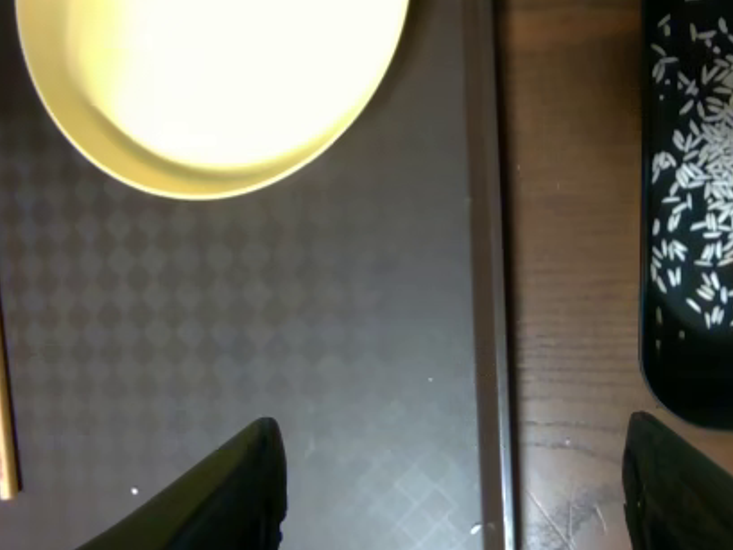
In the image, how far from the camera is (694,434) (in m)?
0.221

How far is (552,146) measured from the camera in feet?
0.749

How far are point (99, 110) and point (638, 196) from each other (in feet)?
0.806

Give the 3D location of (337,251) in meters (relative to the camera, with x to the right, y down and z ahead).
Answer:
(-0.012, -0.010, 0.260)

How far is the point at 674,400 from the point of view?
21.5cm

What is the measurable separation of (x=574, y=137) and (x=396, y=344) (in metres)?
0.115

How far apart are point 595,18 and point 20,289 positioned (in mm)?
302

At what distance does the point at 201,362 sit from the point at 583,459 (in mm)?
178

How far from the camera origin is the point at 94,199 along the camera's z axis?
29.8cm

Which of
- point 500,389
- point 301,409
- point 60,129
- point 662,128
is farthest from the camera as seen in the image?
point 60,129

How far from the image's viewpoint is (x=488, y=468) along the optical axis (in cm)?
24.6

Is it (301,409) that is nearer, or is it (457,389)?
(457,389)

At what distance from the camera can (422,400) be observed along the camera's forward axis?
253 mm

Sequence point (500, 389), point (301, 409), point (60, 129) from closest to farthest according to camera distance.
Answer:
point (500, 389) < point (301, 409) < point (60, 129)

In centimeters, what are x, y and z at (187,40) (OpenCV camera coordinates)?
(-8.1, -10.8, 27.4)

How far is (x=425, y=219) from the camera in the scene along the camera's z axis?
24.6 cm

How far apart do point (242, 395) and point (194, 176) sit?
103 mm

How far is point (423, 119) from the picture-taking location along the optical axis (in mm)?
243

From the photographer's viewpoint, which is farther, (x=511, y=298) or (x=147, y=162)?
(x=147, y=162)

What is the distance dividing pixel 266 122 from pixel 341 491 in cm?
16.9

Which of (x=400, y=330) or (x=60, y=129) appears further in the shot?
(x=60, y=129)

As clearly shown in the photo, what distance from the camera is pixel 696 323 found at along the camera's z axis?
0.703 feet

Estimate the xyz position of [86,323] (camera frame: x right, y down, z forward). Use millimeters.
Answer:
(-136, 23, 306)
